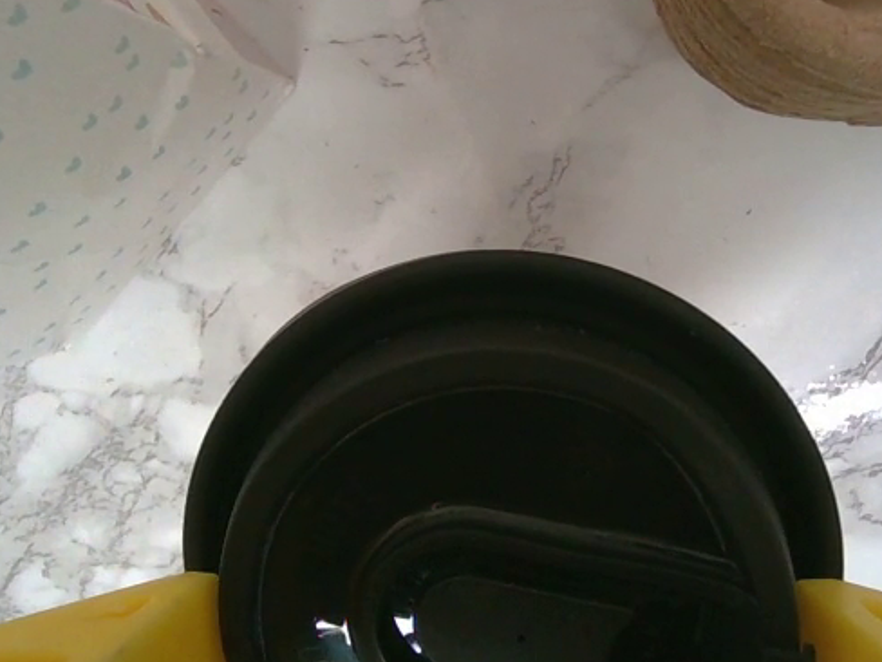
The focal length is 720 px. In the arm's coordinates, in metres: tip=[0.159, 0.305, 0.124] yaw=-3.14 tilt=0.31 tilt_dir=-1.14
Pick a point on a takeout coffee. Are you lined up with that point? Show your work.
Takeout coffee: at (505, 463)
Where the gripper would land: (507, 611)
Error right in the image: about 0.001 m
Error up in the image: about 0.021 m
Image right, in the arm's axes = (cos(yaw), sin(yaw)) = (cos(-3.14), sin(-3.14)) = (-1.000, -0.002)
Image up, in the arm's axes = (-sin(yaw), cos(yaw)) = (0.002, -1.000)
Move = error right * image right + error up * image up = 0.001 * (-1.000, -0.002) + 0.021 * (0.002, -1.000) = (-0.001, -0.021) m
New position = tip + move = (0.159, 0.305) + (-0.001, -0.021) = (0.158, 0.284) m
Distance to move = sqrt((-0.001)^2 + (-0.021)^2) = 0.021 m
Lined up (within 0.02 m)? 0.021 >= 0.02, so no
